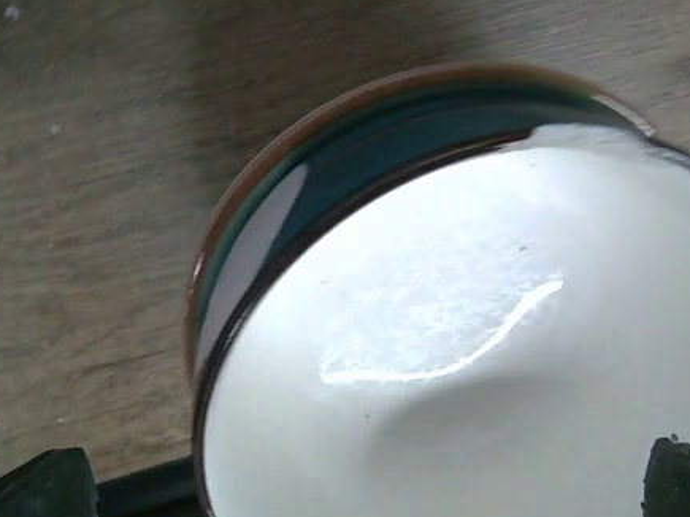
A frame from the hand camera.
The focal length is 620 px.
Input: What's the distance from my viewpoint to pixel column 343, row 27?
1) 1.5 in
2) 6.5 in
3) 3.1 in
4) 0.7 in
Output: 2
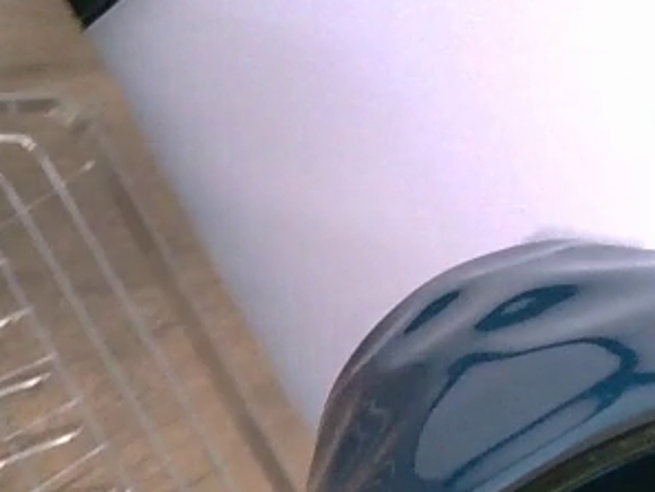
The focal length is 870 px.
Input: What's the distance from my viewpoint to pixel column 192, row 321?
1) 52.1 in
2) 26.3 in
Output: 2
